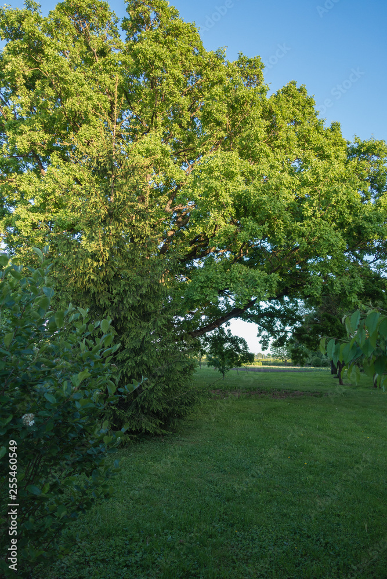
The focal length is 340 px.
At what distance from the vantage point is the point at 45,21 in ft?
44.9

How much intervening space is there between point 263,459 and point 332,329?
11.2 metres

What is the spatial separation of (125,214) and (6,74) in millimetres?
9271

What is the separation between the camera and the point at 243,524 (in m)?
4.66

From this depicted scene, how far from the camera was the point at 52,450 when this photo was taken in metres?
2.07

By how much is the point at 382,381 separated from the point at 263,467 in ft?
17.7

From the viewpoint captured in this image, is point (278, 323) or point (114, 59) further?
point (278, 323)

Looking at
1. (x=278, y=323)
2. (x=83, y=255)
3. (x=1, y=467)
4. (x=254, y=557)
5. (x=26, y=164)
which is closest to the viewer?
(x=1, y=467)

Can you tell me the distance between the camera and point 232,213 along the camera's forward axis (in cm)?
1233

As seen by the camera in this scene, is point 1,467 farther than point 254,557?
No

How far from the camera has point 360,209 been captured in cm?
1284

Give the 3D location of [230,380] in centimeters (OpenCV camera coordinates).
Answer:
(289, 719, 2716)

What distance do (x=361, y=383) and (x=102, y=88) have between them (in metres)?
26.4

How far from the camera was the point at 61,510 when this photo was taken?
1.97 metres

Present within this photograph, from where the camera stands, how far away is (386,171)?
51.3 feet

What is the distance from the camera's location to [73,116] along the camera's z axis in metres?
13.2

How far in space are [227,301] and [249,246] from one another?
9.98ft

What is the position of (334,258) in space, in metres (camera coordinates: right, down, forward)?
(5.10, -1.12, 12.41)

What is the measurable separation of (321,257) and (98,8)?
542 inches

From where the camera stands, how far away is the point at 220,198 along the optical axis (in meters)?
11.5

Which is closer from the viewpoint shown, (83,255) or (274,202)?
(83,255)

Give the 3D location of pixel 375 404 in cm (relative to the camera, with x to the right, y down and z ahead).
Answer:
(819, 520, 1548)

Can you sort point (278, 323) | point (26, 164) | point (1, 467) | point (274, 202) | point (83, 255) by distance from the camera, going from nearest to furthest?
point (1, 467)
point (83, 255)
point (274, 202)
point (26, 164)
point (278, 323)
